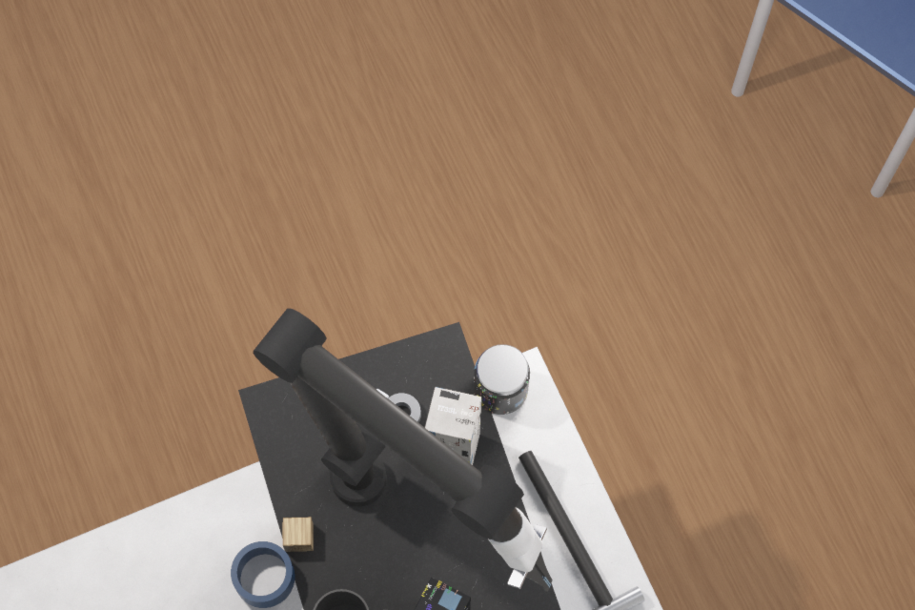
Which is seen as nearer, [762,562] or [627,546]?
[627,546]

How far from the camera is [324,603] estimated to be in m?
2.591

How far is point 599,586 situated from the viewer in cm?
264.5

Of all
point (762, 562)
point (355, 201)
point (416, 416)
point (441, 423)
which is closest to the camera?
point (441, 423)

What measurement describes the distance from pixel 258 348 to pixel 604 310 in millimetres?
1450

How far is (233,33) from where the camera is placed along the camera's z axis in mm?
3821

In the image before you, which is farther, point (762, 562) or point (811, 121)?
point (811, 121)

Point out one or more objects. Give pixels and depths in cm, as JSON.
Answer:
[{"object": "jar", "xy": [501, 379], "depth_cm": 268.1}]

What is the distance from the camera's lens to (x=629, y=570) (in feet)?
8.791

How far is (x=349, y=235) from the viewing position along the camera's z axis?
3640 mm

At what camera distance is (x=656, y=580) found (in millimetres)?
3368

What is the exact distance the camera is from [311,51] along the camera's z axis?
380.4 centimetres

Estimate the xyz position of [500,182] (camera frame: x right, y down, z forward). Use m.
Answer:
(0.095, -0.267, 3.686)

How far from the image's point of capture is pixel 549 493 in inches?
106.26

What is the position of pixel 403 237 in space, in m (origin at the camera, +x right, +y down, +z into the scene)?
(-0.116, -0.145, 3.639)

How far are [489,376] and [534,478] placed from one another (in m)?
0.182

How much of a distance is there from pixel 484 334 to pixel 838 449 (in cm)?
76.6

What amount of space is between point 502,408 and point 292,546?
15.86 inches
